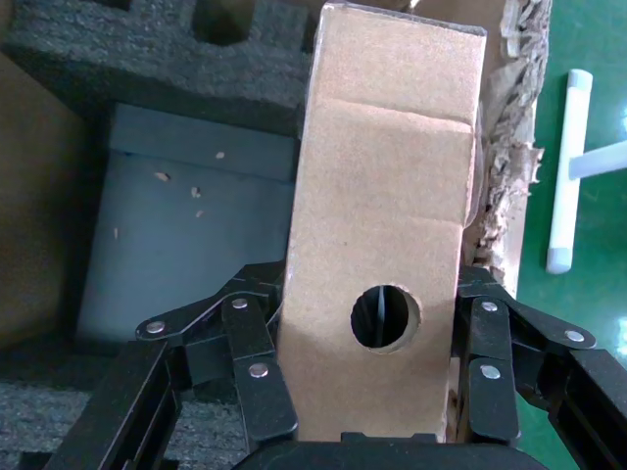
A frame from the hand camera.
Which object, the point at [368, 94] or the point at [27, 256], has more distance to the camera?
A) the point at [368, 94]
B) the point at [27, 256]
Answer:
B
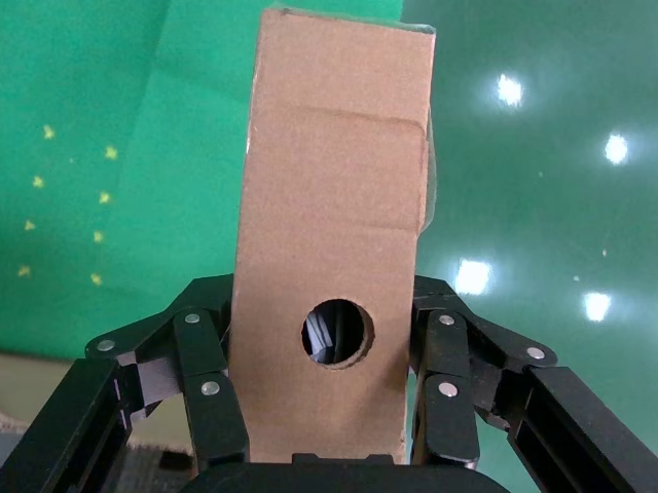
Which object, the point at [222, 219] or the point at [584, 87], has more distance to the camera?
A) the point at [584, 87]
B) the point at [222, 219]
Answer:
A
